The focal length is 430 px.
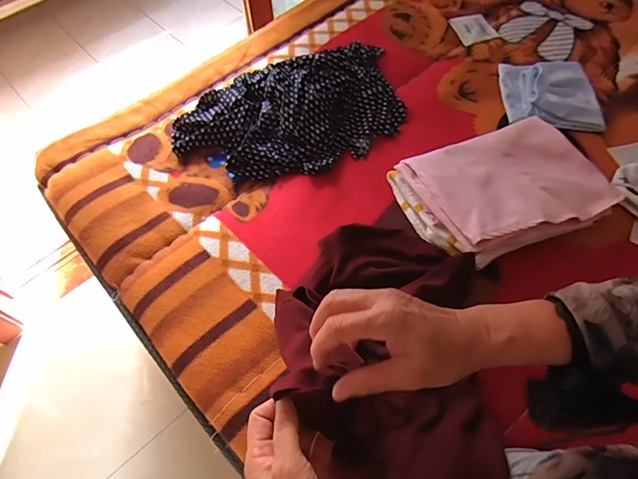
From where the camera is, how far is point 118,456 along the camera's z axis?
88.9 centimetres

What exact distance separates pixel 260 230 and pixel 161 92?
13.63 inches

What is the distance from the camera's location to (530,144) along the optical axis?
0.624 metres

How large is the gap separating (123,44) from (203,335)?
4.818 feet

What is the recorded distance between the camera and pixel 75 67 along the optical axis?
60.84 inches

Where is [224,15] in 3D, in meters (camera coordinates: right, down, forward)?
(-0.373, -0.884, 1.682)

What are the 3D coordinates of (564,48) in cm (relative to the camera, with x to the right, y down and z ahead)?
(45.0, -35.0, 78.0)

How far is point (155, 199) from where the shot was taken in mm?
640

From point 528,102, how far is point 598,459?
548 mm

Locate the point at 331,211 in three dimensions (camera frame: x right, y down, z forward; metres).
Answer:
(0.018, -0.040, 0.618)

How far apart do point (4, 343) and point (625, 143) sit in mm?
1340

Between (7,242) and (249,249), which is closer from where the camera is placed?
(249,249)

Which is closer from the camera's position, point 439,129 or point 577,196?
point 577,196

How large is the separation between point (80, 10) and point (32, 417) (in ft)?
4.962

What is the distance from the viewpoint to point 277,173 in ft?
2.154

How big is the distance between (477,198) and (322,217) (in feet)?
0.692

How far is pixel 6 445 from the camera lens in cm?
93.5

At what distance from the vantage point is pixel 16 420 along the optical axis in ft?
3.132

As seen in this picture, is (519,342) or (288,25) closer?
(519,342)

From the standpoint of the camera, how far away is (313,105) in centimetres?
66.1

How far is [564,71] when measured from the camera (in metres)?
0.726

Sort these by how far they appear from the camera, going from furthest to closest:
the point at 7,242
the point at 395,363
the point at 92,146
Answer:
the point at 7,242 > the point at 92,146 > the point at 395,363

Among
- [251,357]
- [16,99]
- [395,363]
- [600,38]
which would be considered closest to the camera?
[395,363]
